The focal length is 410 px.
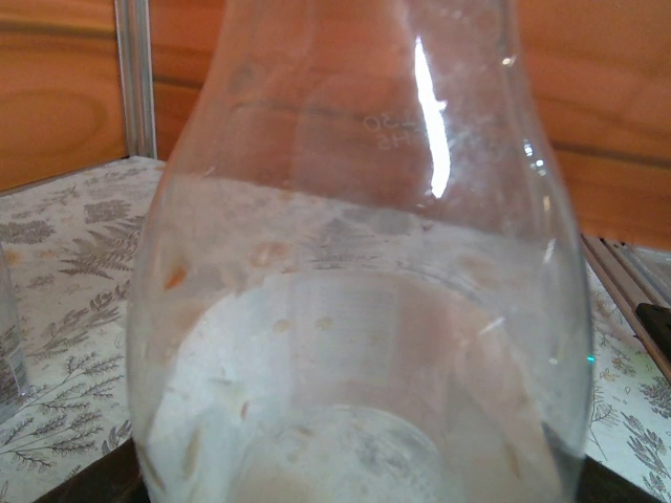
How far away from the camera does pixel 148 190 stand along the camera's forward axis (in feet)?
1.826

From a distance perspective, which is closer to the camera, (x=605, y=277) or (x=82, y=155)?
(x=605, y=277)

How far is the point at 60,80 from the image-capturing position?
569 mm

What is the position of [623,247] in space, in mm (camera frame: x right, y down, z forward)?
(416, -4, 587)

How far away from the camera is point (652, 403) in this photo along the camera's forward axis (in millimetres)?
305

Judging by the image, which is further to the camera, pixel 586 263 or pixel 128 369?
pixel 586 263

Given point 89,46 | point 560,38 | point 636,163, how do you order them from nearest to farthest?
1. point 560,38
2. point 636,163
3. point 89,46

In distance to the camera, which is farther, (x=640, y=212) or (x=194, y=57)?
(x=194, y=57)

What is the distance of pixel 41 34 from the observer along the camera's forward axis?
1.732 feet

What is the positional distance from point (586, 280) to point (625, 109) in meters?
0.249

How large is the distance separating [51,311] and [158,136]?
0.495 metres

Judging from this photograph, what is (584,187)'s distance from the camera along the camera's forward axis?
58.7 cm

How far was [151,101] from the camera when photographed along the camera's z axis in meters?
0.696

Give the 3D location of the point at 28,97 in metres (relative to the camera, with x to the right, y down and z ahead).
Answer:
(-0.405, -0.201, 0.533)

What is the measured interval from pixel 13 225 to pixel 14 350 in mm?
274

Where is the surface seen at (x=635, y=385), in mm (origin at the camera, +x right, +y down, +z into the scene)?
(238, 107, 321)

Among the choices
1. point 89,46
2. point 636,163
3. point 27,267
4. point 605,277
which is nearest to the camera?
point 27,267

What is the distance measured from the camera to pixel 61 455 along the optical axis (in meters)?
0.210

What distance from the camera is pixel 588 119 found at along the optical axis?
1.806 ft

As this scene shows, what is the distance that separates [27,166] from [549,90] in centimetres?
71.8

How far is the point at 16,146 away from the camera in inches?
21.00

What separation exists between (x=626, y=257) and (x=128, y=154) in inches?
31.86

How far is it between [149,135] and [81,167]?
12.7 centimetres
